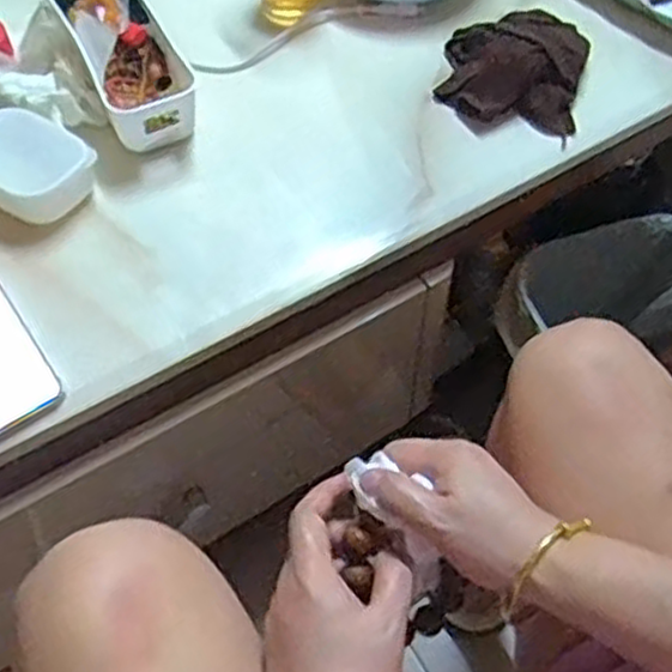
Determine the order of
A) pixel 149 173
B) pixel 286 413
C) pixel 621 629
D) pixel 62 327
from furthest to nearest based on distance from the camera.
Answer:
pixel 286 413 → pixel 149 173 → pixel 62 327 → pixel 621 629

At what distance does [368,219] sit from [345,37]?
238 mm

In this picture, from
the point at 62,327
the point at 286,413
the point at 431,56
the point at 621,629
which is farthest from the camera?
the point at 286,413

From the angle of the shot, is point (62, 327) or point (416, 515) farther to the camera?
point (62, 327)

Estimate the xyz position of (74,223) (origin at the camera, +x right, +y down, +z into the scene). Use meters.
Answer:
(-0.217, -0.095, 0.708)

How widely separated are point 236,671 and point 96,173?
0.44 m

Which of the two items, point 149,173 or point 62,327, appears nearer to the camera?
point 62,327

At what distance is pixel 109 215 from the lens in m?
0.71

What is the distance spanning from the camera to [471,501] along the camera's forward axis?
476 millimetres

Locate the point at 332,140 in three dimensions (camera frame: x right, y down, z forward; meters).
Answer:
(-0.003, -0.179, 0.755)

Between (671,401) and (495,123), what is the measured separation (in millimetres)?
351

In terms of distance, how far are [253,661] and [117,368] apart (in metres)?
0.24

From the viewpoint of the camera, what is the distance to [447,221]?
2.395 ft

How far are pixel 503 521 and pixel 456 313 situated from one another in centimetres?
50.5

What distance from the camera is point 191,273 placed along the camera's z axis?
0.68m

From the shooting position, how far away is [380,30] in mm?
838

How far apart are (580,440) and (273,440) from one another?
597 millimetres

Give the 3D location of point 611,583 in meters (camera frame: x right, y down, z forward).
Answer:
(0.144, 0.128, 0.447)

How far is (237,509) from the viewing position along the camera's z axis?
1.08 meters

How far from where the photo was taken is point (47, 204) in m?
0.70

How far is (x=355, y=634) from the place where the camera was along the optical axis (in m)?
0.46

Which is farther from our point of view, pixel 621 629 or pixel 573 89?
pixel 573 89

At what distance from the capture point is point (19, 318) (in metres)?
0.65
